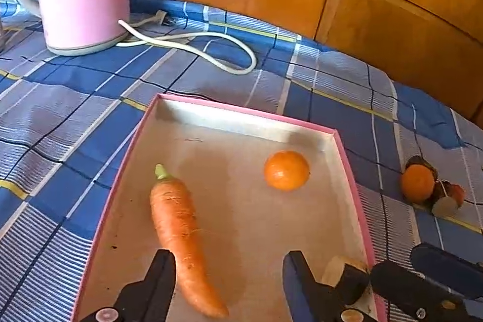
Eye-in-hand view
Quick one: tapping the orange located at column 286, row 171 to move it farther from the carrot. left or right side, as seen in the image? Left.
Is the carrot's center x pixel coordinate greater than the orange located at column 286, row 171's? No.
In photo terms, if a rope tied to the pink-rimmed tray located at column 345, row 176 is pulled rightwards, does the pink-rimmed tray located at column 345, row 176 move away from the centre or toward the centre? Away from the centre.
